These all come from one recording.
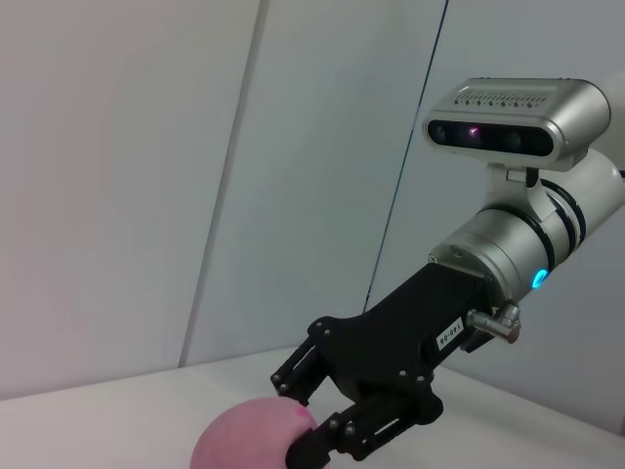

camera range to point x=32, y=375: 49 cm
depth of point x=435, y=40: 93 cm
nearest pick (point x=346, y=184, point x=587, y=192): point x=587, y=192
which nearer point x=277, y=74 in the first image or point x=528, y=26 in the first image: point x=277, y=74 in the first image
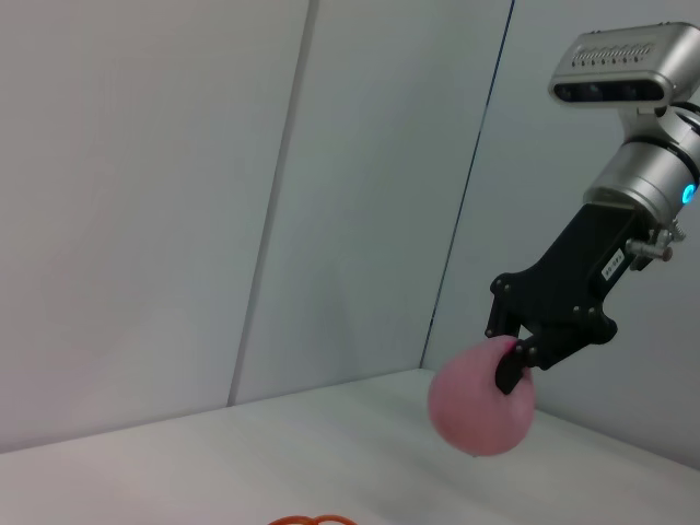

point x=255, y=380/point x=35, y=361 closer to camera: point x=35, y=361
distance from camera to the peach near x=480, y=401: 41 cm
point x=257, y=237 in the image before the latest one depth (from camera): 68 cm
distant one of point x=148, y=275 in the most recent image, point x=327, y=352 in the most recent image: point x=327, y=352 in the most recent image
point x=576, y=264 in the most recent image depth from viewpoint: 41 cm
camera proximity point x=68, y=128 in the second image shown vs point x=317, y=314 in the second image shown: point x=68, y=128 in the second image shown
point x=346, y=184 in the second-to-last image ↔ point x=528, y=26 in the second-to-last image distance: 36 cm
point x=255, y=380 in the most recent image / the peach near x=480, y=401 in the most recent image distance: 32 cm
